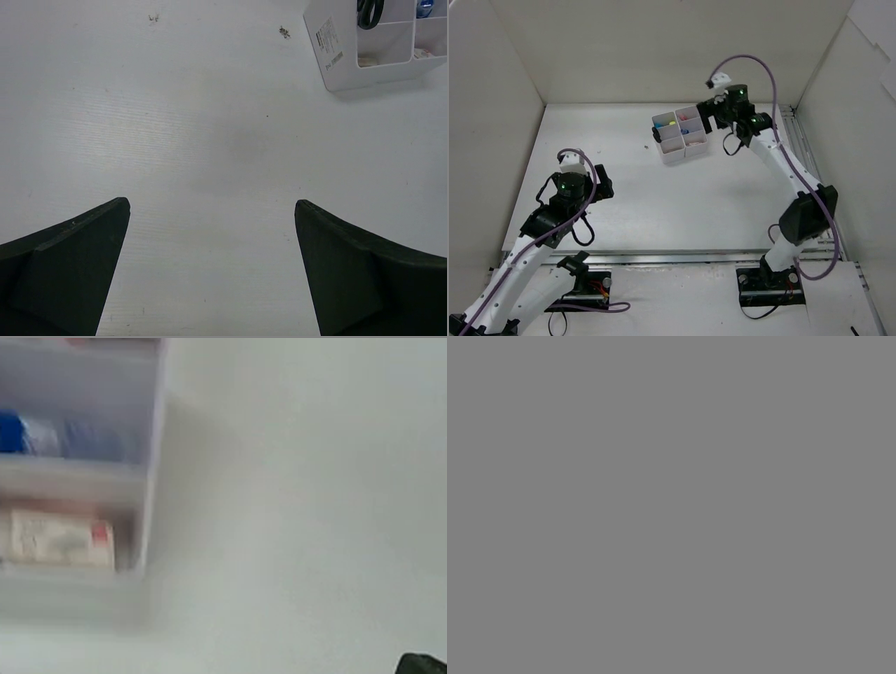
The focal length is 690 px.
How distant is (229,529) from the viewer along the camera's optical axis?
431mm

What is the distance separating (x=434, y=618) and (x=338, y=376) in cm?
17.3

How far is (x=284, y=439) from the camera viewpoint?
45.6 cm

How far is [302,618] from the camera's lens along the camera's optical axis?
42.7 cm

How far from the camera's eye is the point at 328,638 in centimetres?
42.8

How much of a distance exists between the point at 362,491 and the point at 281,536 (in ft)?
0.216

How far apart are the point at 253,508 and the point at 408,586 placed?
0.374 feet

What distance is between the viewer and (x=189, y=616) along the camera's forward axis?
41.1 cm

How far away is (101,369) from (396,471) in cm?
23.5

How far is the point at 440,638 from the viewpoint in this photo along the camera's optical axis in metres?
0.446

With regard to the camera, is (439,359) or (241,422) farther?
(439,359)

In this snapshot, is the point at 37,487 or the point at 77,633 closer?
the point at 37,487

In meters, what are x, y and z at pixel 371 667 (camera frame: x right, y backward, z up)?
(0.094, -0.429, -0.103)

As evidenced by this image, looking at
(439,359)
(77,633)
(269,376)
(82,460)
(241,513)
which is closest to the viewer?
(82,460)

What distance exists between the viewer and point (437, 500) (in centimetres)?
47.1

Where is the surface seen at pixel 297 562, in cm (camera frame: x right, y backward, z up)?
(4.7, -43.6, -3.6)

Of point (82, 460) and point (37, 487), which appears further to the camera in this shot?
point (82, 460)

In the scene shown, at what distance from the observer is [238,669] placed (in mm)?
409

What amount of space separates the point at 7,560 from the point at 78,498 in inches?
2.15

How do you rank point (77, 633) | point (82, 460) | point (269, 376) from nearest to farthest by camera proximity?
point (82, 460)
point (77, 633)
point (269, 376)

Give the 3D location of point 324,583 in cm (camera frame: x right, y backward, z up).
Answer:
(6.4, -43.7, -5.0)

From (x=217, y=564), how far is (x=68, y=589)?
0.093 m

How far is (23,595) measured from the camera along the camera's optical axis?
38.8 cm
